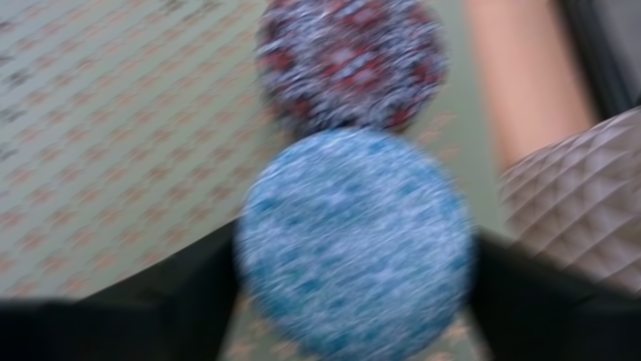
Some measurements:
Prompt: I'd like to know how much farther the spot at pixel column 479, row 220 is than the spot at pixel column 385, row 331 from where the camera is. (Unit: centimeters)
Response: Along the optical axis, the spot at pixel column 479, row 220 lies beyond the spot at pixel column 385, row 331 by 5.5 centimetres.

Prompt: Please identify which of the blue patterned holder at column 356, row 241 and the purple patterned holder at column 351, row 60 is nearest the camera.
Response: Of the blue patterned holder at column 356, row 241 and the purple patterned holder at column 351, row 60, the camera is closer to the blue patterned holder.

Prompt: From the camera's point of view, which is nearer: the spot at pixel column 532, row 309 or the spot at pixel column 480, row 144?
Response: From the camera's viewpoint, the closer of the spot at pixel column 532, row 309 and the spot at pixel column 480, row 144 is the spot at pixel column 532, row 309.

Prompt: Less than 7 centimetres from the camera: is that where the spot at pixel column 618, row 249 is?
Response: No

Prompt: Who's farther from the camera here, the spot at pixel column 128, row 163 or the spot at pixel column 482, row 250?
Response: For the spot at pixel column 128, row 163 versus the spot at pixel column 482, row 250, the deeper object is the spot at pixel column 128, row 163.

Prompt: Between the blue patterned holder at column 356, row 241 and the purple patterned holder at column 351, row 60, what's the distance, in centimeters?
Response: The distance of the blue patterned holder at column 356, row 241 from the purple patterned holder at column 351, row 60 is about 5.8 centimetres.

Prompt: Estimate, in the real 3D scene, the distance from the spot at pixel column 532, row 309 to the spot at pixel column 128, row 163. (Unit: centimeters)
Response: The spot at pixel column 128, row 163 lies at a distance from the spot at pixel column 532, row 309 of about 13.5 centimetres.

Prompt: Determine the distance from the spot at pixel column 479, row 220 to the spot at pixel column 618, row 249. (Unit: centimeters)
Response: A string stretched from the spot at pixel column 479, row 220 to the spot at pixel column 618, row 249 would measure 9.7 centimetres.

